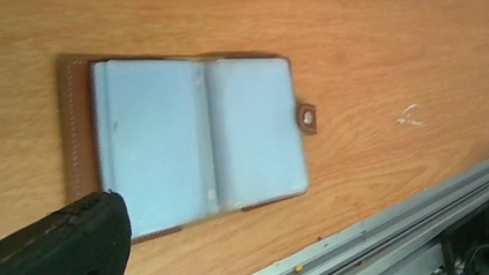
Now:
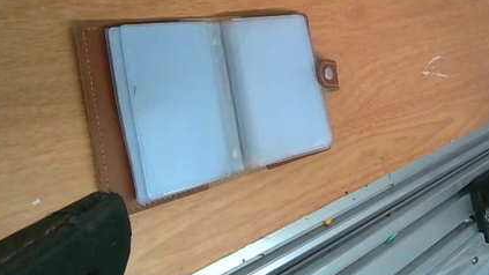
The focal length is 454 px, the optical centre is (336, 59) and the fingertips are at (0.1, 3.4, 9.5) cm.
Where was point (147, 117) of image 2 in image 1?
[125, 154]
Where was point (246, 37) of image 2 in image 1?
[230, 78]
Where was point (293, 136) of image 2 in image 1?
[269, 179]
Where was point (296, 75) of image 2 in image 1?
[276, 118]
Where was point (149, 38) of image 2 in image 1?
[134, 75]
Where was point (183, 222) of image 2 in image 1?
[153, 265]
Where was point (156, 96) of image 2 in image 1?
[136, 133]
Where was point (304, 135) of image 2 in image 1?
[281, 179]
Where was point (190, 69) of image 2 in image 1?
[172, 108]
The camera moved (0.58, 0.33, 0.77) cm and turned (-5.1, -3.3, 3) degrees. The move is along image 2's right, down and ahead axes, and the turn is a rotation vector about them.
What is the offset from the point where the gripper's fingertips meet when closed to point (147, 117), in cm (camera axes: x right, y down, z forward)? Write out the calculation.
Match in image 1: (125, 154)
Lens distortion: small
Without the rotation = (125, 154) rotated by (5.1, 3.3, -3) degrees = (163, 120)
Shift in x = 163 - 147 = 16 px
Pixels from centre = 163 - 336 = -173 px
Depth = (focal length * move right - pixels from centre * move ahead) / shift = (454 * 0.58 - (-173) * 0.77) / 16 = (263.32 - (-133.21)) / 16 = 396.53 / 16 = 24.8 cm
Right of the camera = (x - centre x) * depth / focal length = (147 - 336) * 24.8 / 454 = -10.3 cm
Down from the camera = (y - centre y) * depth / focal length = (117 - 59) * 24.8 / 454 = 3.2 cm
Offset = (right, down, depth) - fingertips = (-10.3, 3.2, 24.8) - (0.1, 3.4, 9.5) = (-10.4, -0.2, 15.3) cm
Is that point where the fingertips would close? no
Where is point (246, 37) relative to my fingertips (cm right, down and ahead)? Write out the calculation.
Match in image 1: (230, 78)
Lens distortion: small
Without the rotation = (230, 78) rotated by (5.1, 3.3, -3) degrees = (257, 42)
Shift in x = 257 - 246 = 11 px
Pixels from centre = 257 - 336 = -79 px
Depth = (focal length * move right - pixels from centre * move ahead) / shift = (454 * 0.58 - (-79) * 0.77) / 11 = (263.32 - (-60.83)) / 11 = 324.15 / 11 = 29.5 cm
Right of the camera = (x - centre x) * depth / focal length = (246 - 336) * 29.5 / 454 = -5.8 cm
Down from the camera = (y - centre y) * depth / focal length = (37 - 59) * 29.5 / 454 = -1.4 cm
Offset = (right, down, depth) - fingertips = (-5.8, -1.4, 29.5) - (0.1, 3.4, 9.5) = (-5.9, -4.8, 20.0) cm
Is that point where the fingertips would close? no
